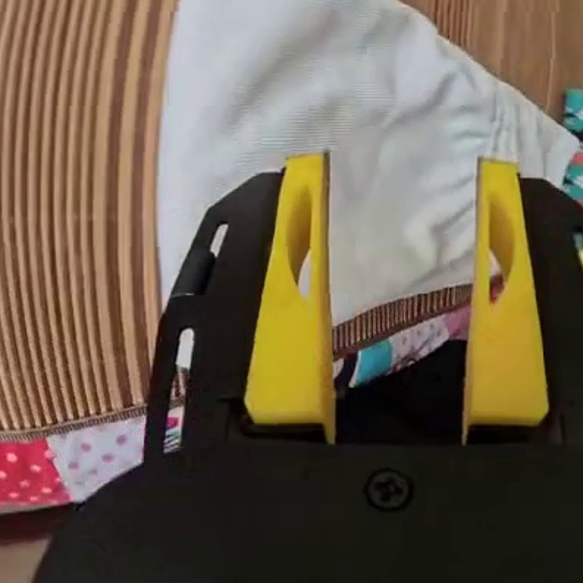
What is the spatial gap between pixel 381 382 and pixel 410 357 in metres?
0.051

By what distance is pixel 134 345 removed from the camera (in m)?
0.308

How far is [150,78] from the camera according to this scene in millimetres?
250

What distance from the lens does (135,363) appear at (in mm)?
314

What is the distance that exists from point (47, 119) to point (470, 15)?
0.474 metres

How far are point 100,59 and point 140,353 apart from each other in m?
0.202

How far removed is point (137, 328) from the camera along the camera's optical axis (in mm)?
306

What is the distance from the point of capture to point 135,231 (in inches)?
11.19

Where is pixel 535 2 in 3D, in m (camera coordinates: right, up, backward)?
(0.380, 0.456, -0.472)

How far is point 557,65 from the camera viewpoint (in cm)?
56.0

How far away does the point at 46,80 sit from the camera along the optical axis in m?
0.217

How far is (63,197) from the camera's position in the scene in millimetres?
249

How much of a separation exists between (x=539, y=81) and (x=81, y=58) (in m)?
0.665

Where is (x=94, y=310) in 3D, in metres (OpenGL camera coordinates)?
(-0.137, -0.019, -0.285)

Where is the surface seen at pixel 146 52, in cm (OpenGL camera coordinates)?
(-10.6, 14.7, -24.2)

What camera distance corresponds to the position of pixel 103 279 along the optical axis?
281 millimetres

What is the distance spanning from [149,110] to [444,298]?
40.0 centimetres
